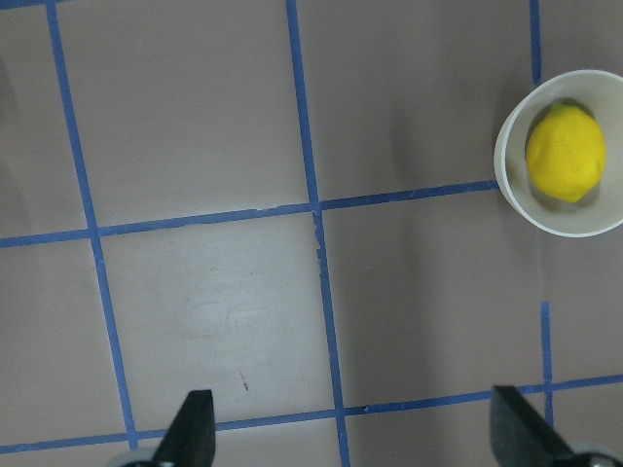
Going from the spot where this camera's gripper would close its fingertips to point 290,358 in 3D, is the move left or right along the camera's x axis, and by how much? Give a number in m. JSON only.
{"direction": "left", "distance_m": 0.039}

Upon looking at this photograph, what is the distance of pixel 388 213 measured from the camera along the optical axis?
19.09 inches

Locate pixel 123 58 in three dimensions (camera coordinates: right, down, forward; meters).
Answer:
(-0.194, -0.180, 0.458)

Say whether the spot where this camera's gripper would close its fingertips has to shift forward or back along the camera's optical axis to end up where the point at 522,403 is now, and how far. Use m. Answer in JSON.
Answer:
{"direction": "back", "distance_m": 0.030}

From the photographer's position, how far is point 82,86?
0.462 metres

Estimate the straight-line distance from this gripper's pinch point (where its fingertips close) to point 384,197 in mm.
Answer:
342

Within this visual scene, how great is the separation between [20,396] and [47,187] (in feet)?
0.798

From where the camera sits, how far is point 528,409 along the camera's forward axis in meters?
0.126

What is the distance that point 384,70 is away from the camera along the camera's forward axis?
463mm

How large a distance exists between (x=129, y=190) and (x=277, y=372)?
0.257m

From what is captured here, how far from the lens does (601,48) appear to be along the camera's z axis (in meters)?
0.464

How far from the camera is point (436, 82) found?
0.465 metres

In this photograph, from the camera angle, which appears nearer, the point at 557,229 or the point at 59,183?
the point at 557,229

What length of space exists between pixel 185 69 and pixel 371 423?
43.9 centimetres

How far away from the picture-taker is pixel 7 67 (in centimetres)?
45.9

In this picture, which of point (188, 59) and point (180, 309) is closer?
point (188, 59)

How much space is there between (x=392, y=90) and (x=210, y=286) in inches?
11.19

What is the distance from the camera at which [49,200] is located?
48.0 centimetres

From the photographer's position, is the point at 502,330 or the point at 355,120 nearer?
the point at 355,120

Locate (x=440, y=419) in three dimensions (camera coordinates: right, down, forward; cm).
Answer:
(14.6, 21.4, 52.2)

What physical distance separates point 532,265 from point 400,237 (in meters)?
0.150

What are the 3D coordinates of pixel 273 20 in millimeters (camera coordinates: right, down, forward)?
(-41, -216, 454)

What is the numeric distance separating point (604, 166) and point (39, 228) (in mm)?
576

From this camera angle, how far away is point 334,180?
1.572 feet

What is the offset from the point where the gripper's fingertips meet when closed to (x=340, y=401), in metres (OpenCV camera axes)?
(0.017, 0.133, 0.357)
